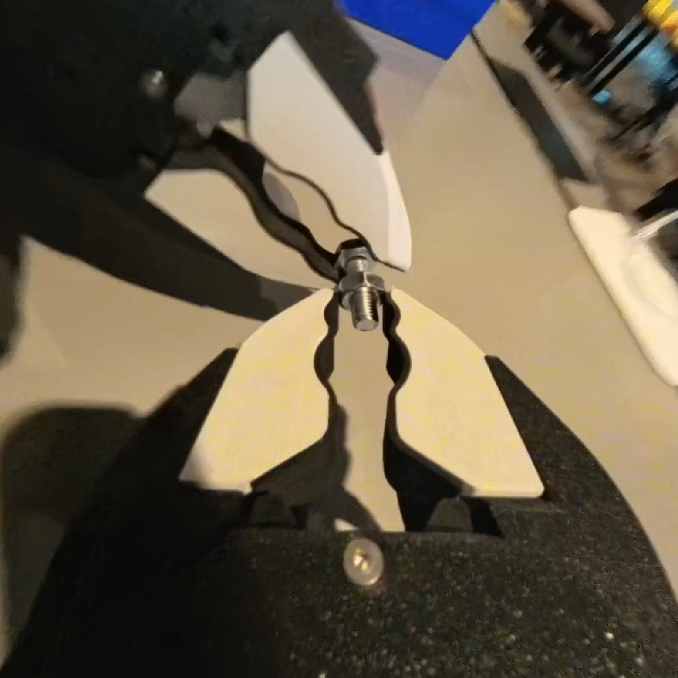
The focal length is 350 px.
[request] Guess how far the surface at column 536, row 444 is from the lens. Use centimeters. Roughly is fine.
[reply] I'd estimate 7 cm.
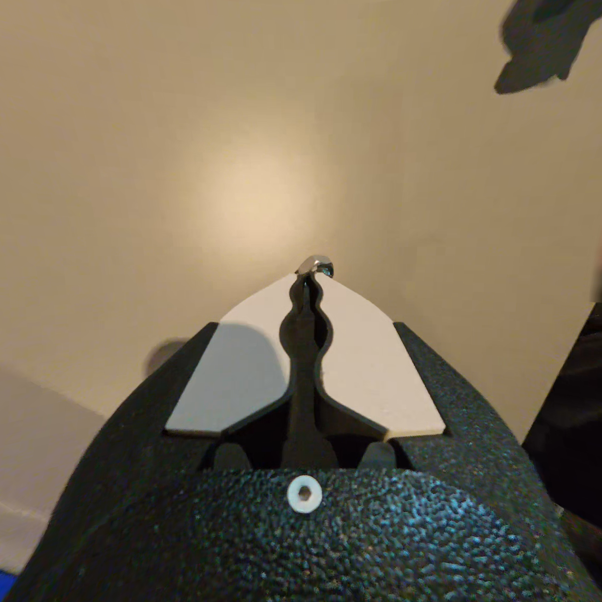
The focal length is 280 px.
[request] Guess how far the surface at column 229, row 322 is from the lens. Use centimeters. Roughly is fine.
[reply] I'd estimate 10 cm.
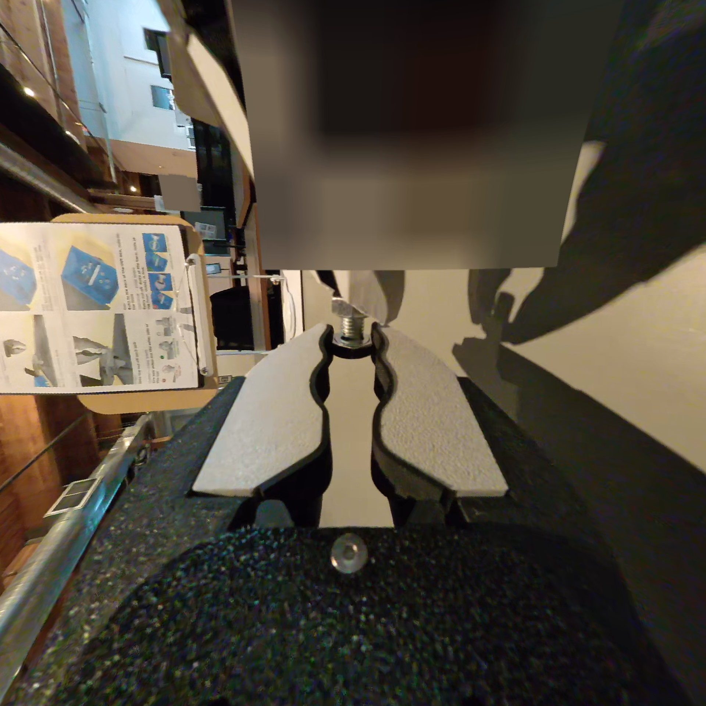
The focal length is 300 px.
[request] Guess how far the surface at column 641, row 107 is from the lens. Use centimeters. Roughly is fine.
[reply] I'd estimate 9 cm.
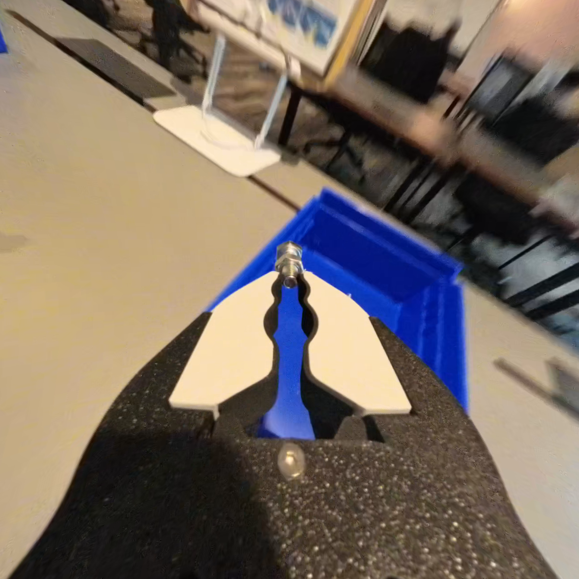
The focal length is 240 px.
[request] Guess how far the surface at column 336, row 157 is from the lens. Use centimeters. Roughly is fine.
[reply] I'd estimate 224 cm.
